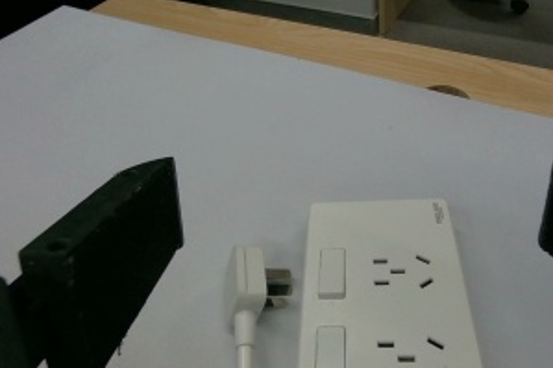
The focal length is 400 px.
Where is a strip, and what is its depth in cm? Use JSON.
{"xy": [385, 293], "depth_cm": 20.9}
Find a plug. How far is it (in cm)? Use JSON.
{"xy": [250, 283], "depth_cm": 21.0}
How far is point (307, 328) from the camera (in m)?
0.200
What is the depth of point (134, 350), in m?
0.224
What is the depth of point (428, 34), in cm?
159.8
